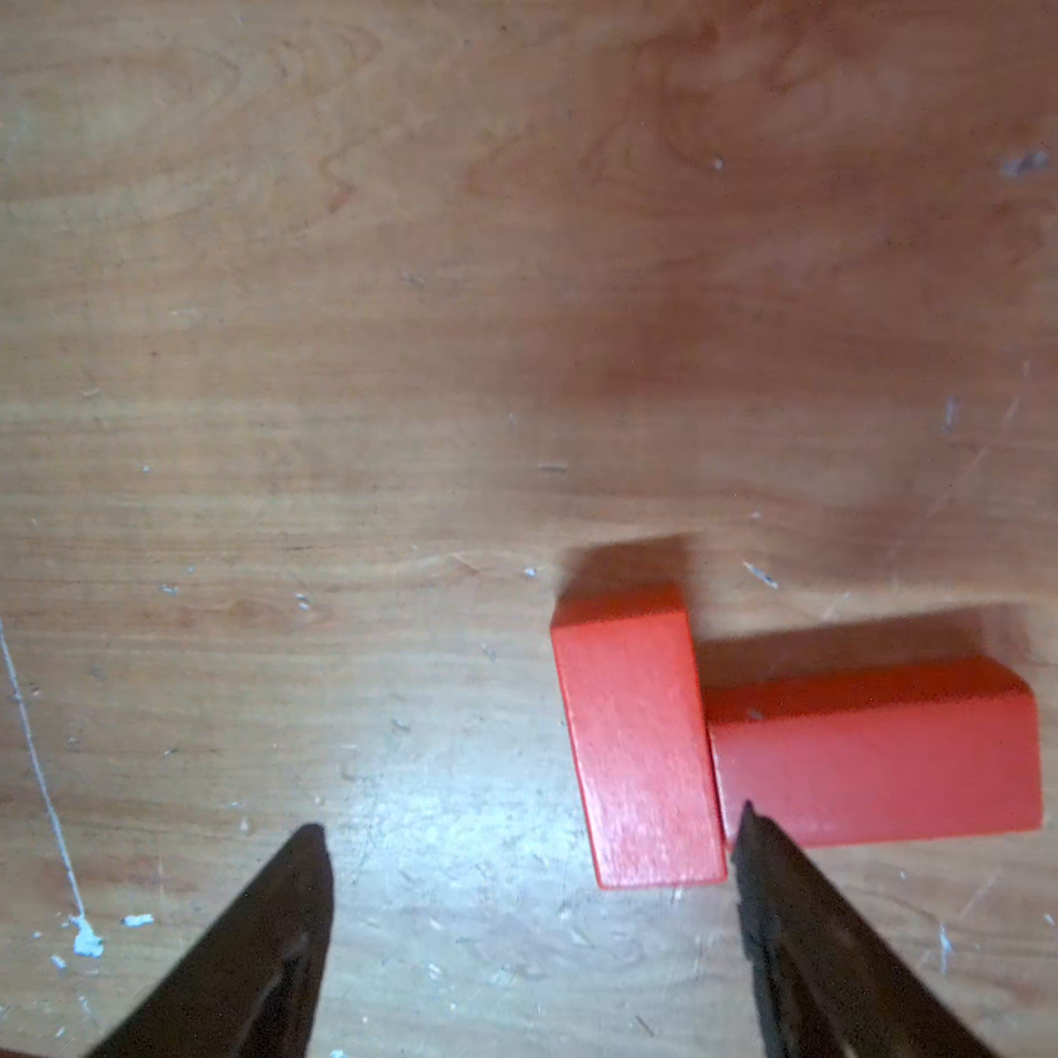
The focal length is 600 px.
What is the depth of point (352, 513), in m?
0.149
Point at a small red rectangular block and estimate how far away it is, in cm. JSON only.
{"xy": [620, 641], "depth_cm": 12.7}
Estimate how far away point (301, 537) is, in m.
0.153
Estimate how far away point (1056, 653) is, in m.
0.128
